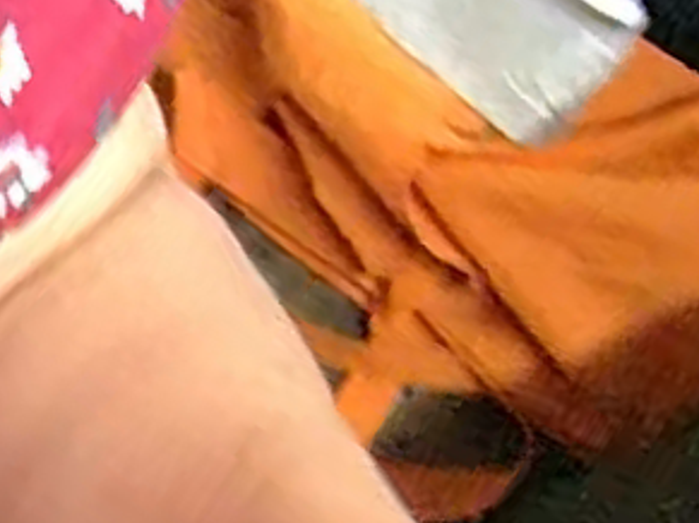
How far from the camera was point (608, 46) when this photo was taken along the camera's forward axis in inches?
23.03

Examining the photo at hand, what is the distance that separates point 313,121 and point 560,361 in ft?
0.481

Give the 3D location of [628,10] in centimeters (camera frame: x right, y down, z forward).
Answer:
(11.7, -10.6, 56.9)

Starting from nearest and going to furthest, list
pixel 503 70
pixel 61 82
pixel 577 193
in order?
pixel 61 82 < pixel 577 193 < pixel 503 70

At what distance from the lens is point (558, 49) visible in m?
0.593

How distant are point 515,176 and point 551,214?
0.021m

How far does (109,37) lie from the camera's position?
0.884ft

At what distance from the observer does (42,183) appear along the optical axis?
10.43 inches

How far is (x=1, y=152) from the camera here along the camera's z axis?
250 mm

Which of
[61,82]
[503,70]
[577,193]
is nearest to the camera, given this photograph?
[61,82]

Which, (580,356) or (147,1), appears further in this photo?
(580,356)

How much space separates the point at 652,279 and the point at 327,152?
0.149 m

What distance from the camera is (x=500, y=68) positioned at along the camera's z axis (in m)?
0.603

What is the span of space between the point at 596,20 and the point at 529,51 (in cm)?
3.4

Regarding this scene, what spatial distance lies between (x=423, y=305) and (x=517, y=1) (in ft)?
0.457

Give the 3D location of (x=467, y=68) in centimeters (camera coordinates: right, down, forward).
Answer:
(5.2, -8.6, 60.9)

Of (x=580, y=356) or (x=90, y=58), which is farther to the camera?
(x=580, y=356)

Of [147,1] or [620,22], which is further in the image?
[620,22]

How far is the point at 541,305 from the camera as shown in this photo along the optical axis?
563mm

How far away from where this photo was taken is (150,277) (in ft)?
0.955

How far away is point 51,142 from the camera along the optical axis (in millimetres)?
263

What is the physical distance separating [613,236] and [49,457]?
12.92 inches

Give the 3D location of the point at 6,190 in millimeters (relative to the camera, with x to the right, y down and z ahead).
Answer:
(-63, -13, 258)
